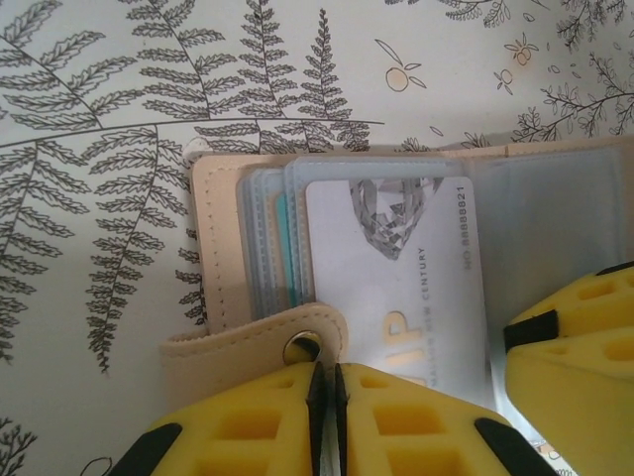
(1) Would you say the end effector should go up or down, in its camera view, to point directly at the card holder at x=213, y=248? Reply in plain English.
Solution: Head up to aim at the card holder at x=213, y=248.
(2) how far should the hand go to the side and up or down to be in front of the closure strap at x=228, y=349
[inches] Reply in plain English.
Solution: 0.9 in left and 0.4 in up in the tool frame.
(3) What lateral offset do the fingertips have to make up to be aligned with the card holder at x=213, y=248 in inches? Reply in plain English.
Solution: Approximately 1.1 in left.
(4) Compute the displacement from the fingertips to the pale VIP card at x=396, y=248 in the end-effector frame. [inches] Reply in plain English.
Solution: 0.7 in right, 0.9 in up and 0.9 in forward from the fingertips.
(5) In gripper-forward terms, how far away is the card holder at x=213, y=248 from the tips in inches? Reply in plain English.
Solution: 0.6 in more.
